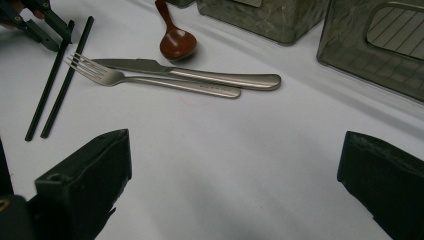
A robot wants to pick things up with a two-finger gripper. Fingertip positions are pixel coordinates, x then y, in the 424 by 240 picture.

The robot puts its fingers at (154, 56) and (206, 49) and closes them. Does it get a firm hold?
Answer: Yes

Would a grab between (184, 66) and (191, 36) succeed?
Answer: Yes

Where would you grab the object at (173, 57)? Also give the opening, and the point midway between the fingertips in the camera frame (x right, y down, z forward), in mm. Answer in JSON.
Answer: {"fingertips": [[153, 60], [206, 42]], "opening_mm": 63, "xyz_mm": [-35, -76, 243]}

